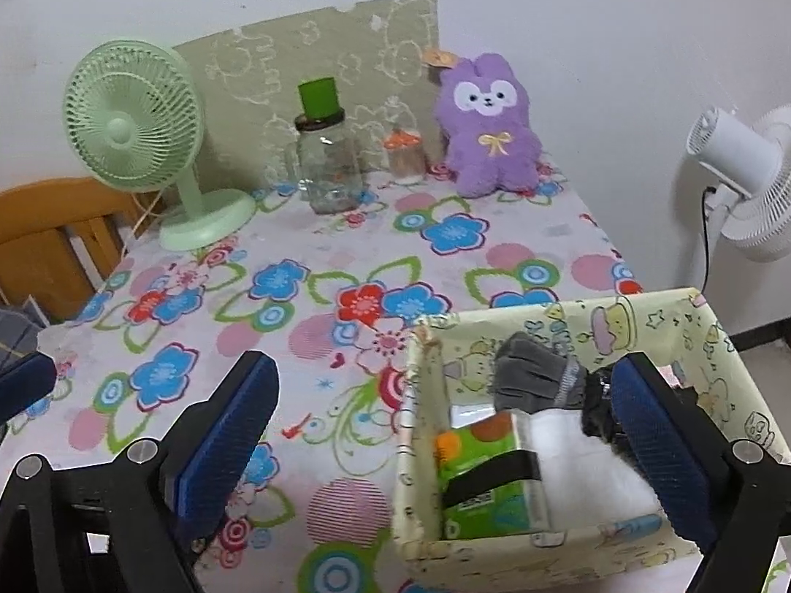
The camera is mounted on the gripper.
Toward which side of the frame must the green desk fan at (132, 110) be moved to get to the pale yellow cartoon fabric bin at (664, 325)? Say left or right.
Right.
With respect to the camera, is the green desk fan at (132, 110) moved farther or closer when it's brought to the pale yellow cartoon fabric bin at (664, 325)?
Closer.
Going by the image alone, is the green desk fan at (132, 110) on the right or the left of the purple plush toy?
Left.
From the camera's view, to reach the purple plush toy, which way must the white fan at (777, 166) travel horizontally?
Left.
Would the gripper, opening to 7.4 centimeters, be wide enough for the purple plush toy?
No.
Against the pale yellow cartoon fabric bin at (664, 325), is the green desk fan at (132, 110) down or up in the picture?
Up.
Please state whether the white fan at (777, 166) is down or up from the pale yellow cartoon fabric bin at (664, 325) in the image frame.
Up.
